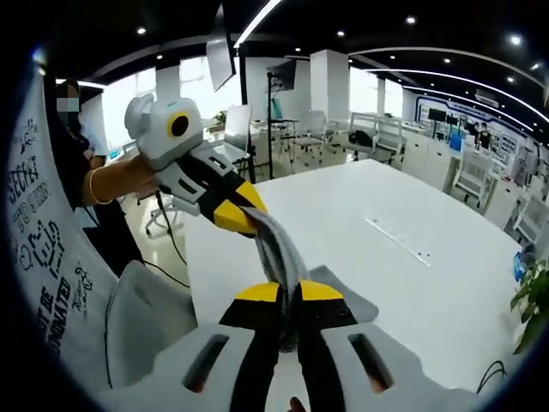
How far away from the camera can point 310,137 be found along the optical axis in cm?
333.8

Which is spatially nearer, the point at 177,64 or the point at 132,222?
the point at 132,222

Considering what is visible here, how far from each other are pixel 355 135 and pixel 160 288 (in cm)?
283.8

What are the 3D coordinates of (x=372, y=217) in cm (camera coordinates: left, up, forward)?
(-31.1, -6.2, 58.5)

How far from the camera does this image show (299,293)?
95mm

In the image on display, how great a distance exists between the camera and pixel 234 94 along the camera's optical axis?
4122 millimetres

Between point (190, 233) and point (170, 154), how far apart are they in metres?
0.456

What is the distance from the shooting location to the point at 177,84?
331.4 centimetres

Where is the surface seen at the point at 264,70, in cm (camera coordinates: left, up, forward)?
(54.0, 357.8, 410.9)

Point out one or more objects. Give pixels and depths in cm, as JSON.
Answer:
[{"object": "grey towel", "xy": [283, 249], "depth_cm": 13.1}, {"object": "white table", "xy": [412, 283], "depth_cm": 33.5}]

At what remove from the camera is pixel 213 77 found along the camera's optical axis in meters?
0.842

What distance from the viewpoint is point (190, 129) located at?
0.553 ft

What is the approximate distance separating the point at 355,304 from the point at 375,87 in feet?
22.655

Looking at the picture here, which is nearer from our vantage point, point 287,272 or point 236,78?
point 287,272

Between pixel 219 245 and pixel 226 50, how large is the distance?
69.4 centimetres

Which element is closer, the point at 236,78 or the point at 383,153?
the point at 383,153

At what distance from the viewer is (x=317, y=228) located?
55.2 centimetres

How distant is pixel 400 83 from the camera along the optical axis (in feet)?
16.772
